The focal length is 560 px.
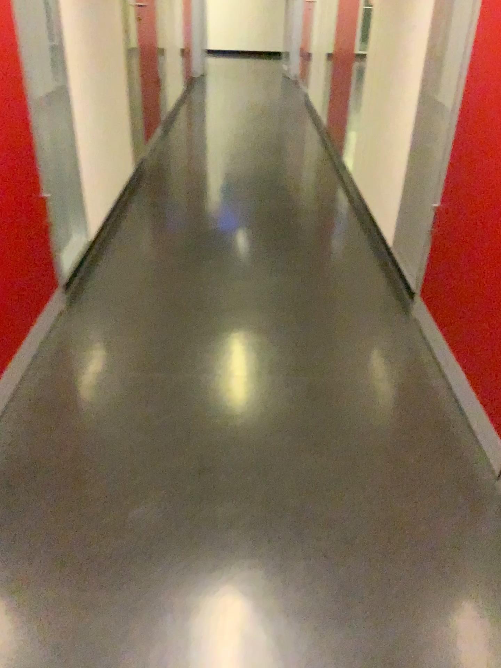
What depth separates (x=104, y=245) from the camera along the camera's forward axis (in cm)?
297

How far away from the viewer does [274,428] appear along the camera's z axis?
177cm

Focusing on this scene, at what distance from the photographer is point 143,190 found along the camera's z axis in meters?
3.76

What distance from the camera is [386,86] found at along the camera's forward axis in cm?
292

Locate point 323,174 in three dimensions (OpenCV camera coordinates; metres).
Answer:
(0.55, -1.12, 4.11)

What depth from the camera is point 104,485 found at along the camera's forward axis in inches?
60.7

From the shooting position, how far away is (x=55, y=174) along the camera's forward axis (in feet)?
8.40

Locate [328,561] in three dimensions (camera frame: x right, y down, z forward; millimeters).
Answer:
(193, 570, 1359)

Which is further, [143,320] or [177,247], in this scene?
[177,247]

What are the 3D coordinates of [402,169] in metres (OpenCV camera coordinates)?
(0.71, -0.73, 2.61)

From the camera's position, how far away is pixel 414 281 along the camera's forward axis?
2.37 m

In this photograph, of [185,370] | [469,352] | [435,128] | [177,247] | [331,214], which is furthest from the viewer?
[331,214]

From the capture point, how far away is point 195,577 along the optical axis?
1312 mm

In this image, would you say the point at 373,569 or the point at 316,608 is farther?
the point at 373,569

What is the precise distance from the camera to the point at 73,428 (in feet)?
5.72

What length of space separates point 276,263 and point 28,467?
163 centimetres

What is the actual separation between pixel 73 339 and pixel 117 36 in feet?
6.59

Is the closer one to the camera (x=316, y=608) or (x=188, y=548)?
(x=316, y=608)

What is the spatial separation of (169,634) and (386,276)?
78.2 inches

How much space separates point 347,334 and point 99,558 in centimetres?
131

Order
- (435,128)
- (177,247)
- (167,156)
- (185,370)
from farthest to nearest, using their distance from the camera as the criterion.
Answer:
(167,156)
(177,247)
(435,128)
(185,370)

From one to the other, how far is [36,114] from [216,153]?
2.34m

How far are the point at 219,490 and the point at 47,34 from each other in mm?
1983
